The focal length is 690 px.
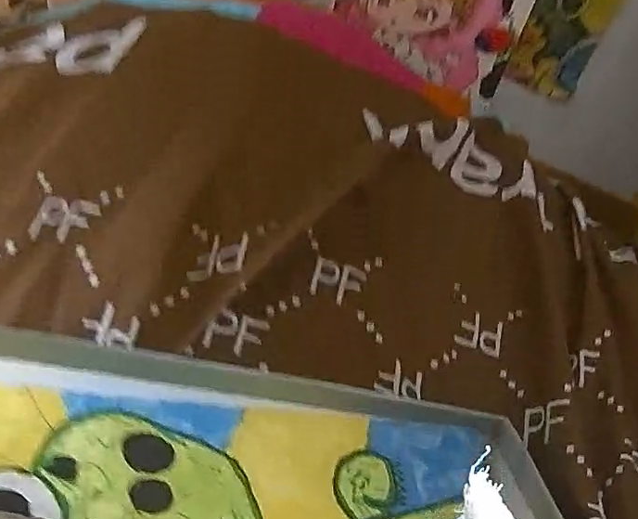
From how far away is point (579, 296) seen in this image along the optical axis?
1.530 feet

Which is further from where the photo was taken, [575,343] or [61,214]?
[575,343]

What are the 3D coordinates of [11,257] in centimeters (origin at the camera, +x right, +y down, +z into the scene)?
(-16.2, -0.9, 34.0)

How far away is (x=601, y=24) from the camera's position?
34.95 inches

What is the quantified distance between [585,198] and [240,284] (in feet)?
2.113

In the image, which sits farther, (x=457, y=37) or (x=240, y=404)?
(x=457, y=37)

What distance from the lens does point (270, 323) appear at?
1.260 ft

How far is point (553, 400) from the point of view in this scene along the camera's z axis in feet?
1.277

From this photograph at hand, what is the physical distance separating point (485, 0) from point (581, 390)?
0.629 meters

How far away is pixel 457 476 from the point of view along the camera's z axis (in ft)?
1.158

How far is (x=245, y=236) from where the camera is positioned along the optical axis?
399 millimetres

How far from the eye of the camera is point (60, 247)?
35.4cm

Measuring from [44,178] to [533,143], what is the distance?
0.726 meters

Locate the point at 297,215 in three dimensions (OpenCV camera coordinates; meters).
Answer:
(-0.013, -0.026, 0.416)

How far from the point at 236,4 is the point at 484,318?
325 millimetres

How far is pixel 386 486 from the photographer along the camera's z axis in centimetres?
33.6

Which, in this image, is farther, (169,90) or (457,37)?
(457,37)
